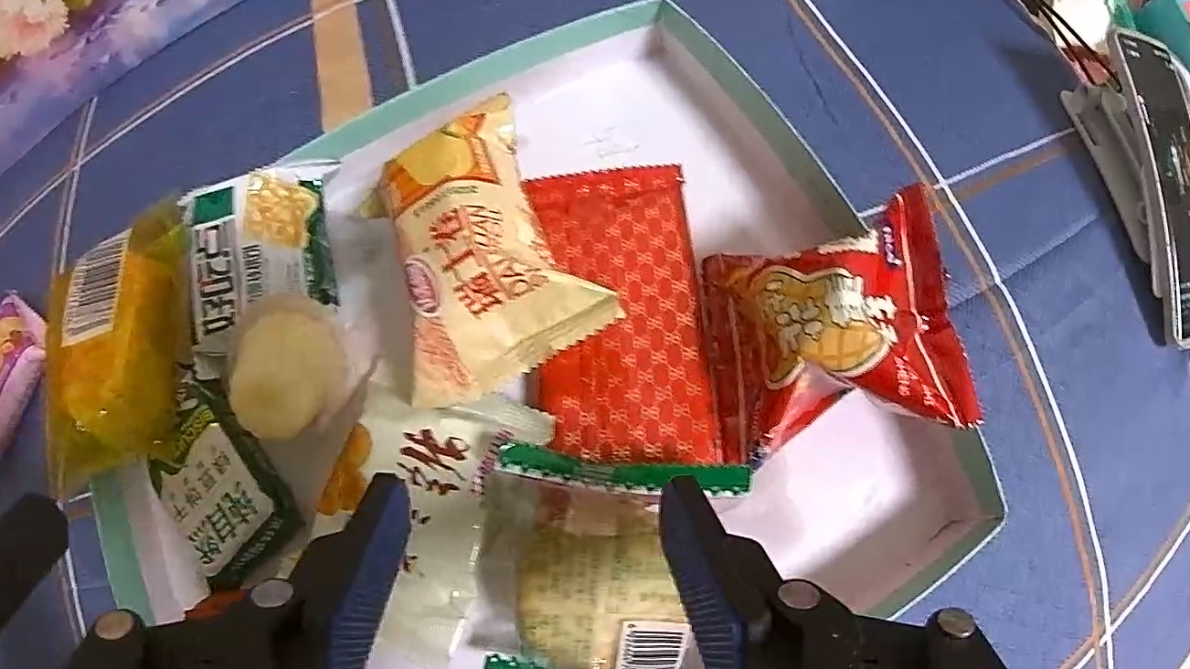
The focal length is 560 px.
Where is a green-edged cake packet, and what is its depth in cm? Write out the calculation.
Position in the image: (531, 461)
Edge pixels: (497, 460), (750, 486)
Apparent span = √((750 − 497)² + (486 − 460)²) = 254 px
Actual span ≈ 6.9 cm
Distance = focal length × actual span / apparent span = 560 × 6.9 / 254 = 15.2 cm
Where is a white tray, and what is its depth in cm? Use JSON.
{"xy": [872, 503], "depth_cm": 15.6}
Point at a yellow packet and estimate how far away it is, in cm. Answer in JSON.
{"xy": [496, 309], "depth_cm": 14.9}
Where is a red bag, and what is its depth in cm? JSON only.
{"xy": [821, 322], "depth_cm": 12.9}
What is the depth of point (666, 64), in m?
0.217
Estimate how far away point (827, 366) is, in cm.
12.9
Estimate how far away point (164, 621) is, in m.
0.171
